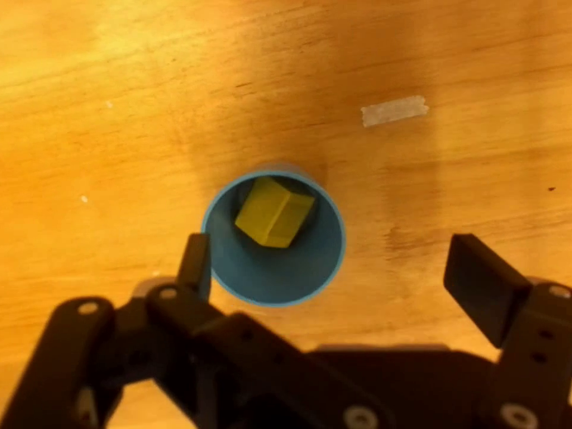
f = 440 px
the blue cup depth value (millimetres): 270
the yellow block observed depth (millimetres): 285
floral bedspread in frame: NO
